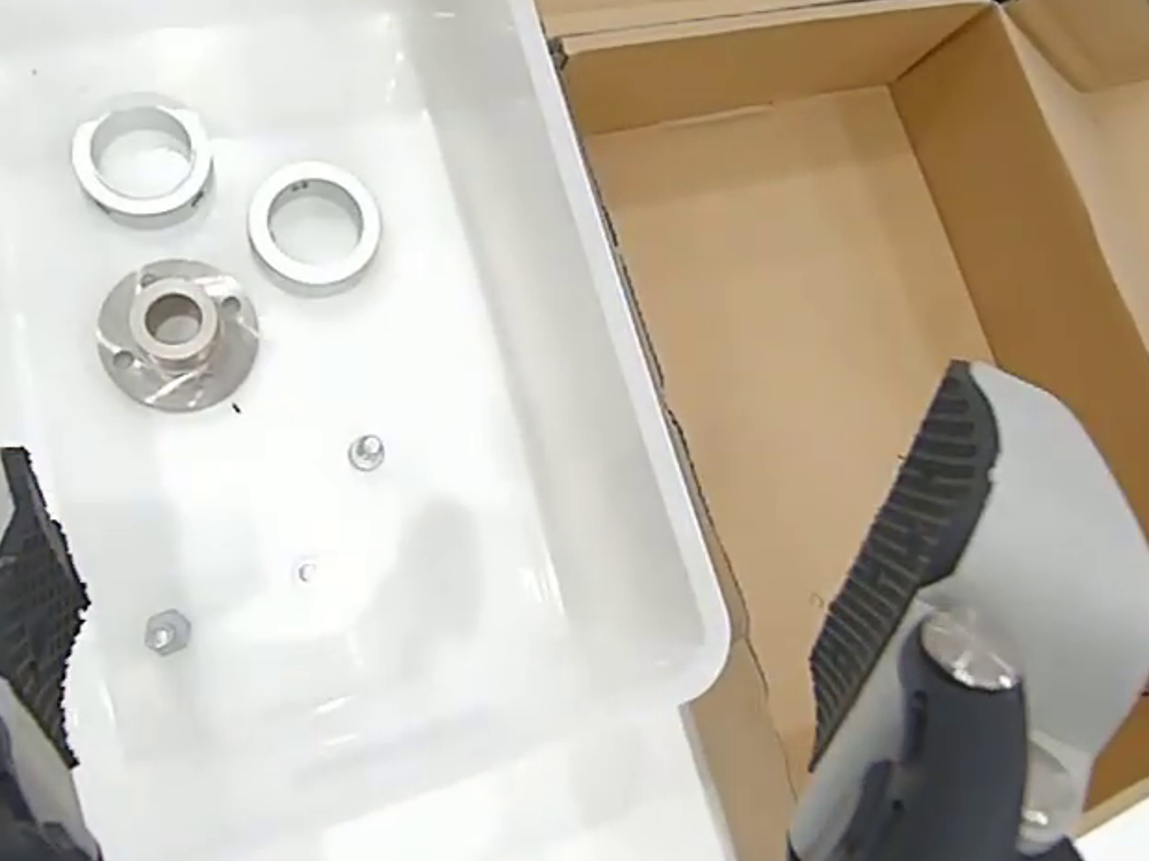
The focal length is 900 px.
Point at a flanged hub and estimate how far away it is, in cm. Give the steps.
Location: (169, 336)
Edge pixels: (97, 336), (258, 336)
Span in pixels = 258 - 97 = 161 px
True span ≈ 5.5 cm
Distance = focal length * true span / span in pixels = 900 * 5.5 / 161 = 30.7 cm
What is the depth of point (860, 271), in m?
0.408
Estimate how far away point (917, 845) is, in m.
0.068
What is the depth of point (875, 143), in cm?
42.7
